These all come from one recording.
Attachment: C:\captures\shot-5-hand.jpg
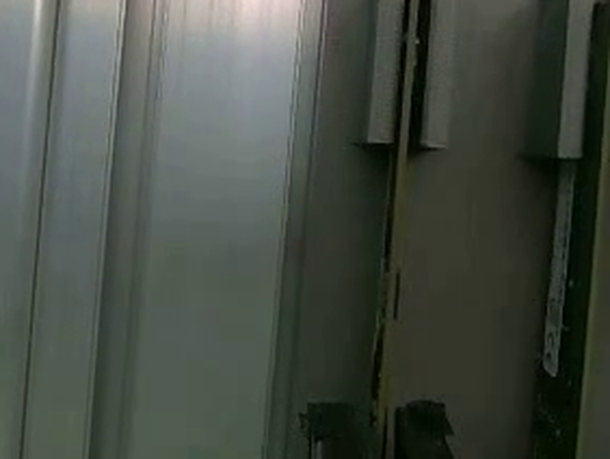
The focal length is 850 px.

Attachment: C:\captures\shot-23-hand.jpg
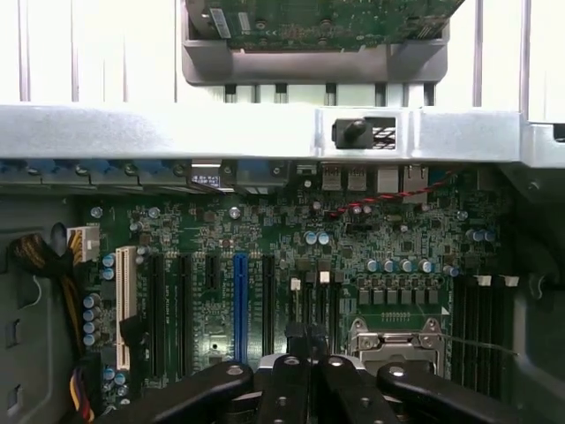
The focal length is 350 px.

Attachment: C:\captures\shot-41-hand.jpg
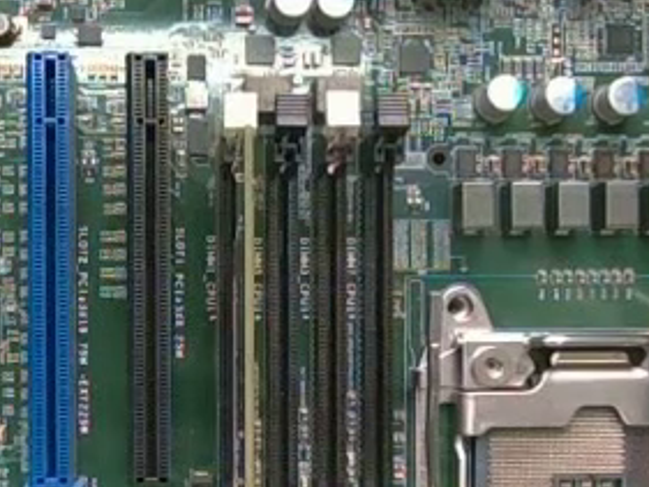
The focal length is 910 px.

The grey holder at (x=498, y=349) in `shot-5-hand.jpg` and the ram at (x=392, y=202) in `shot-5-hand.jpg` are 4.5cm apart.
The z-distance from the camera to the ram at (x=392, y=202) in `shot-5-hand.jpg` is 16.4cm.
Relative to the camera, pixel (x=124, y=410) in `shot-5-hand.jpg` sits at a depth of 19.3cm.
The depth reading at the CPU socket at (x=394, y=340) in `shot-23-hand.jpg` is 25.7cm.
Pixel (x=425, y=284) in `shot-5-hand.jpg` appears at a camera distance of 18.4cm.
